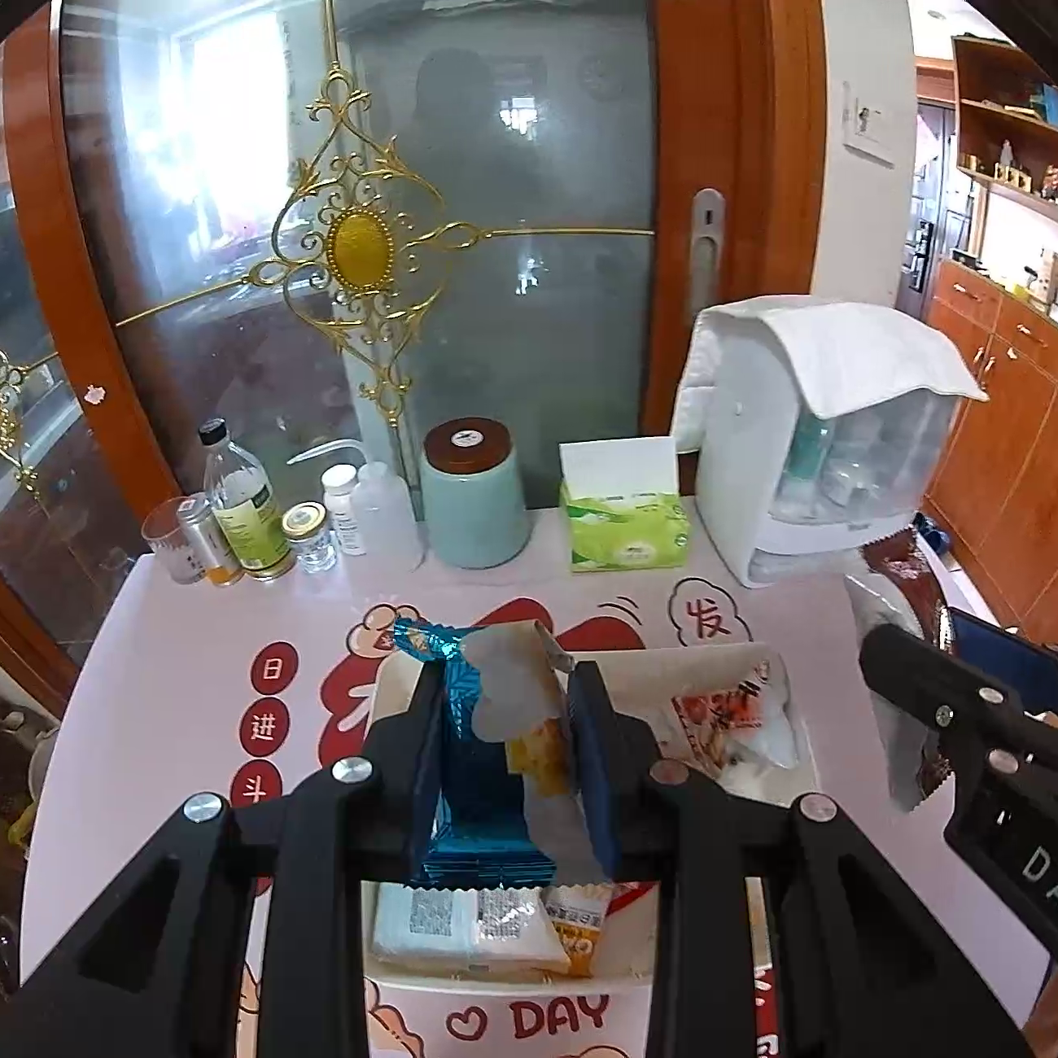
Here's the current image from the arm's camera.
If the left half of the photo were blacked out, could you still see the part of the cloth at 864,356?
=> Yes
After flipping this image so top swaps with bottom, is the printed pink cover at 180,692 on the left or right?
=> Left
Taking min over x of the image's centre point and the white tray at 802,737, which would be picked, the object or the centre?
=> The centre
